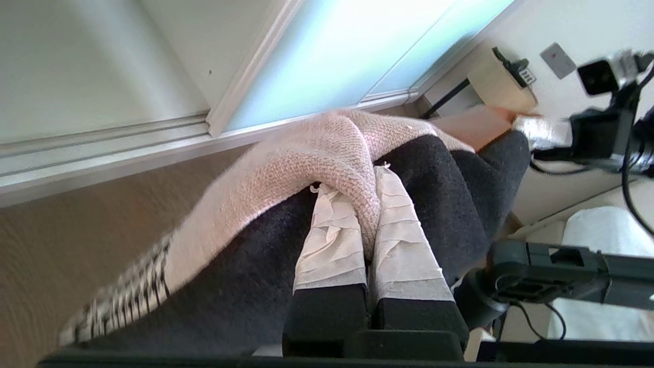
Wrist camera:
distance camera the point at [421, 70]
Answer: 200 cm.
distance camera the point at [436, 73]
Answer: 220 cm.
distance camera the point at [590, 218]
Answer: 178 cm.
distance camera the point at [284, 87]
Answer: 98 cm.
